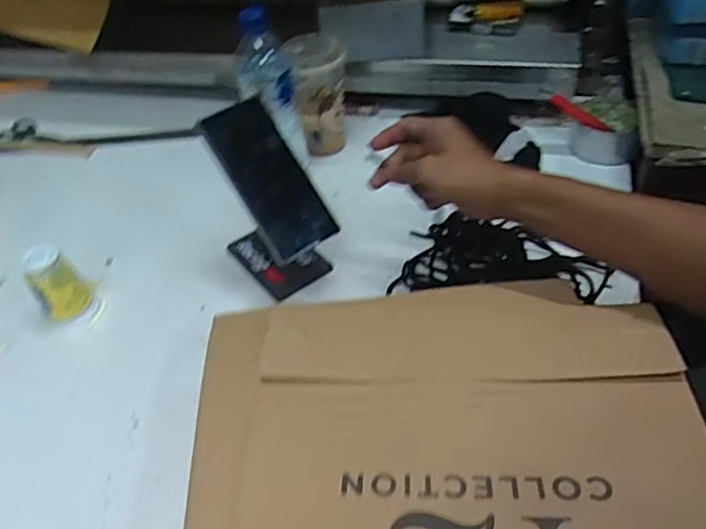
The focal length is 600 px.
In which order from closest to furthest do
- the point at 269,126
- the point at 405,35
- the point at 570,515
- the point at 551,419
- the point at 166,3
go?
the point at 570,515, the point at 551,419, the point at 269,126, the point at 405,35, the point at 166,3

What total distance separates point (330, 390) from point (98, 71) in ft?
2.558

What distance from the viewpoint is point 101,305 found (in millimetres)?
676

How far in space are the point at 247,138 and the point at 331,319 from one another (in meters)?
0.198

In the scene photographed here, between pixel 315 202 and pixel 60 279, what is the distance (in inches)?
11.02

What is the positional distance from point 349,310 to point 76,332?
1.065 feet

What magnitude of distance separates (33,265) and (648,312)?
585 millimetres

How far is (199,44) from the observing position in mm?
1000

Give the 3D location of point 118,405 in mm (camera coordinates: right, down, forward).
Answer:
(-229, 138, 588)

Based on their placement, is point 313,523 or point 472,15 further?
point 472,15

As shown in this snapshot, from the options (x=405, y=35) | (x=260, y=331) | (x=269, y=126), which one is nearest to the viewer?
(x=260, y=331)

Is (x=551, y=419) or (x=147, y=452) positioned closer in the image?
(x=551, y=419)

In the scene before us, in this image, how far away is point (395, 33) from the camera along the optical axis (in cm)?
78.6

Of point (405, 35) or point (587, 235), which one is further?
point (405, 35)

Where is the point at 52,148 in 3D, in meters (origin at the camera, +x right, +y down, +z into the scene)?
(-0.456, -0.176, 0.912)

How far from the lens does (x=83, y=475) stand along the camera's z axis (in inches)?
21.52

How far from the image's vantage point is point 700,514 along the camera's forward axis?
0.385 metres

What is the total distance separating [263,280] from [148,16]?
1.884 ft

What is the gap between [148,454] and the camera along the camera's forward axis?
21.64 inches

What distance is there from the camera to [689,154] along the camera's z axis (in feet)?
2.071

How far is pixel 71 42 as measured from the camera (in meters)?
0.926

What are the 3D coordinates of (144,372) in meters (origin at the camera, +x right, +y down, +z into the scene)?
(-0.212, 0.109, 0.612)

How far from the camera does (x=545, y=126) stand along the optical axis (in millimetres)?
844
